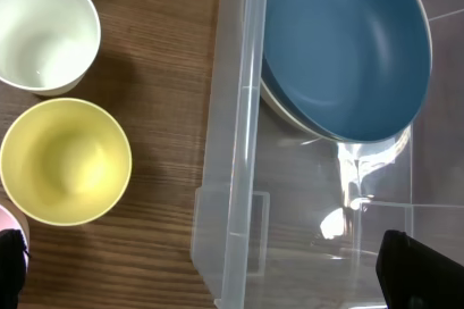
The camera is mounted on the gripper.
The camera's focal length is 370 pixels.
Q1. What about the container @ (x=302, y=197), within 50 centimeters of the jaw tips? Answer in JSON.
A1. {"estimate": true}

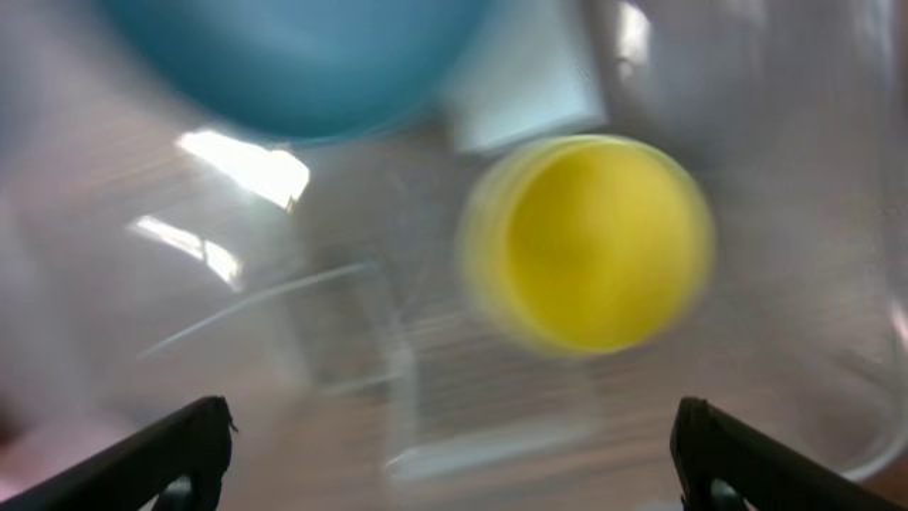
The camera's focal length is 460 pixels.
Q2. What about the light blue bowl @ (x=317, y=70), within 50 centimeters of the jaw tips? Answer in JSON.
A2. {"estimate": true}

